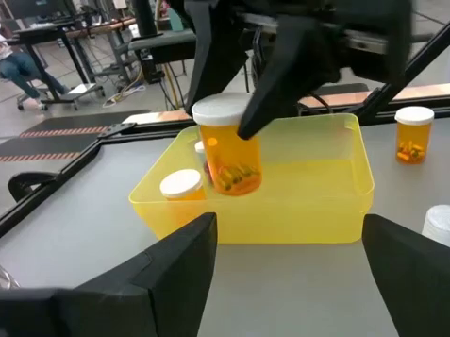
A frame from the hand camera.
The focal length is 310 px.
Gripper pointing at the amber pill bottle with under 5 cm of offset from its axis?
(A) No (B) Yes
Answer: B
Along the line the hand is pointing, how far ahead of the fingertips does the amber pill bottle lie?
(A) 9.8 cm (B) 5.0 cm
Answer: A
